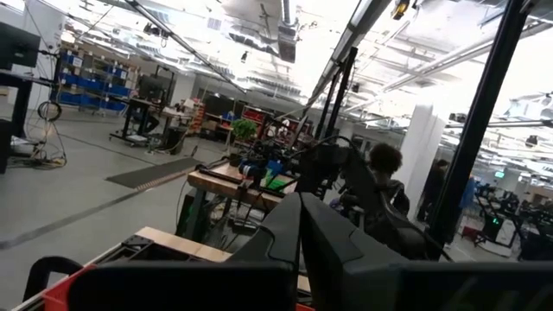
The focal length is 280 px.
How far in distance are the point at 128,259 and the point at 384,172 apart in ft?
8.524

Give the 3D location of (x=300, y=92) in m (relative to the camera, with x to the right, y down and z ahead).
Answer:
(0.432, -1.274, 5.495)

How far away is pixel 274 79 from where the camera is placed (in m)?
5.487

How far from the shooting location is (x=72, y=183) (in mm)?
3148

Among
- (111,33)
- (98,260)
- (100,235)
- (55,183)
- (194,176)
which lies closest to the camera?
(98,260)

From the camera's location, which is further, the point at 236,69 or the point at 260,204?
the point at 236,69

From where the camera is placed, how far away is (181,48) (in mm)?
5579

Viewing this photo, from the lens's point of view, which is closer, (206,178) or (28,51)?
(206,178)

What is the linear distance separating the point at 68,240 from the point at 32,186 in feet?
3.795

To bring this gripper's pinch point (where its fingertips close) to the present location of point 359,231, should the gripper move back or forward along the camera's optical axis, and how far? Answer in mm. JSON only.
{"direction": "back", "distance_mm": 37}

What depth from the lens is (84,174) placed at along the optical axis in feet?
11.341

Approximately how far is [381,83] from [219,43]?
10.665ft

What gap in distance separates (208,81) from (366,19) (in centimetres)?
405.3

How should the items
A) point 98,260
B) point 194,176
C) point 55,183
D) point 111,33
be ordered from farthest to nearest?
1. point 111,33
2. point 55,183
3. point 194,176
4. point 98,260

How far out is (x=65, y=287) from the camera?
0.481 m

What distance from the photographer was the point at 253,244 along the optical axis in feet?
0.218

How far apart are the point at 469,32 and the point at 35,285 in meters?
4.157

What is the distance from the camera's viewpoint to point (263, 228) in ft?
0.244

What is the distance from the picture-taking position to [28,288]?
0.539m

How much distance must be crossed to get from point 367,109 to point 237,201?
4.207 meters

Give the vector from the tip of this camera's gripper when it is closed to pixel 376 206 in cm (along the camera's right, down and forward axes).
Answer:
(19.5, 8.4, 47.5)

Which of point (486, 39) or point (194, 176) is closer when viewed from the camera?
point (194, 176)

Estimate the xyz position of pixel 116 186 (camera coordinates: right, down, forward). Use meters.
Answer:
(-1.996, 0.350, 3.423)

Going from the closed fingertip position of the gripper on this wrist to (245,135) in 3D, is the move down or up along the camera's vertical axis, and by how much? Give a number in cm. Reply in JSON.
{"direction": "up", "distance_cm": 22.1}

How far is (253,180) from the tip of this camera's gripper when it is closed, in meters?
1.808

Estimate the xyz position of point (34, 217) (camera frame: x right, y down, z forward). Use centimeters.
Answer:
(-203.5, 49.6, 230.4)

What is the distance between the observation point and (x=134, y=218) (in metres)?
2.777
